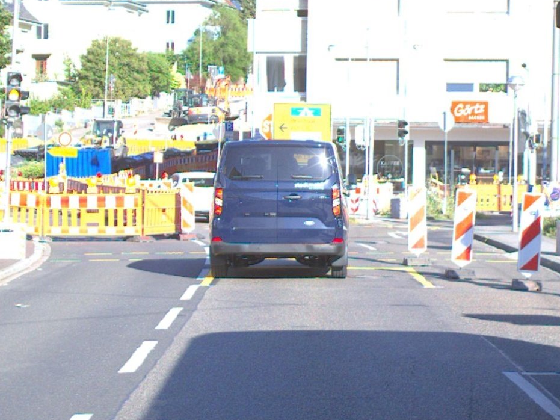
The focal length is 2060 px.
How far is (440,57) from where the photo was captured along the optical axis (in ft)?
258

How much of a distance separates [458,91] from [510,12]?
354cm

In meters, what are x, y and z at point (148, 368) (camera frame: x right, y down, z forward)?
(-1.04, 1.24, 16.29)

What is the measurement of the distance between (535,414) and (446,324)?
7459 mm

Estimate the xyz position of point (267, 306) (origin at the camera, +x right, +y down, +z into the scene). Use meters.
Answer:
(-0.15, 1.08, 23.34)

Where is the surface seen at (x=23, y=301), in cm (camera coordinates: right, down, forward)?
(-305, 108, 2446)

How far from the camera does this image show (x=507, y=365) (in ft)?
54.6

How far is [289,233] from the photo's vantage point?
28495 millimetres

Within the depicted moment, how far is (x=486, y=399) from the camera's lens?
14.1m

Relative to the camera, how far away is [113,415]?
1297 centimetres

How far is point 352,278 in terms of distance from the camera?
2895 centimetres

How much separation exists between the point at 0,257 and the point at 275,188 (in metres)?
7.10

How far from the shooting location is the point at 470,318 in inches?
848

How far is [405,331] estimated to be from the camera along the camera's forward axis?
19.8 meters

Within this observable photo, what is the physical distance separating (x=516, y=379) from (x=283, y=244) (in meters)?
13.1

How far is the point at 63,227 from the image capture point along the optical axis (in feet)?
147
